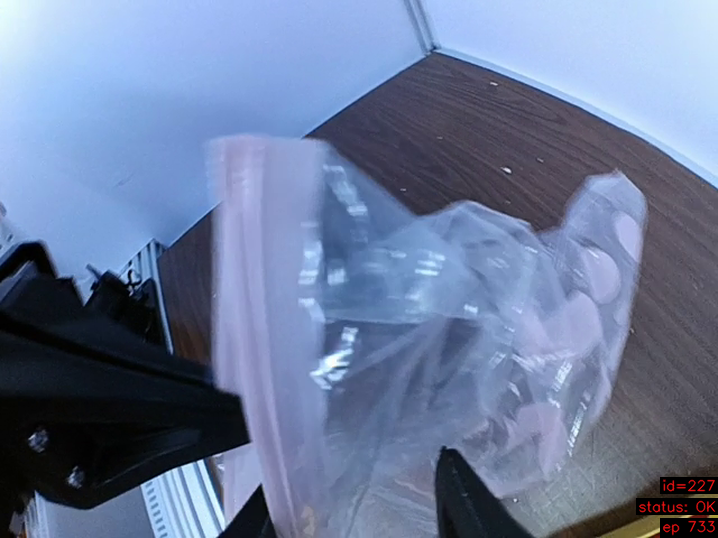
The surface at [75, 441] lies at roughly 8.1 centimeters from the camera.
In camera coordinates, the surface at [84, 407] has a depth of 6.8 centimeters.
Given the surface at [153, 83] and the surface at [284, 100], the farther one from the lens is the surface at [284, 100].
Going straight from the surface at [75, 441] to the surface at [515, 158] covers 51.4 centimeters.
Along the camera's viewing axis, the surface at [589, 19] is 36.9 centimeters out.
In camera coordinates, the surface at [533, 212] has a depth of 41.1 centimeters.
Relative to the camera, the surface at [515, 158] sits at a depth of 46.3 centimeters.
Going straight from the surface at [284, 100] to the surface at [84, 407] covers 70.4 centimeters.
